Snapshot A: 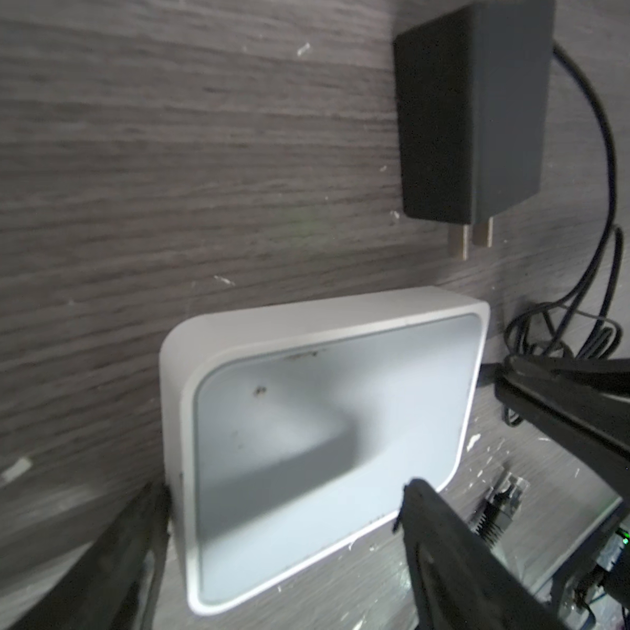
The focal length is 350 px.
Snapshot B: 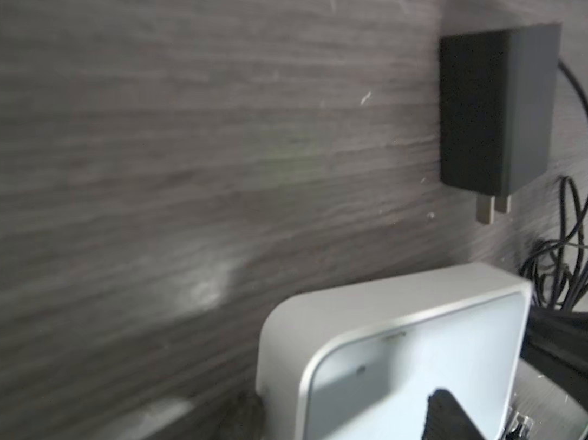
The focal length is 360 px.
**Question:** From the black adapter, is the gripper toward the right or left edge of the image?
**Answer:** Left

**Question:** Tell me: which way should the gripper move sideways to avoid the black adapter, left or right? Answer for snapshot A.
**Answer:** Left

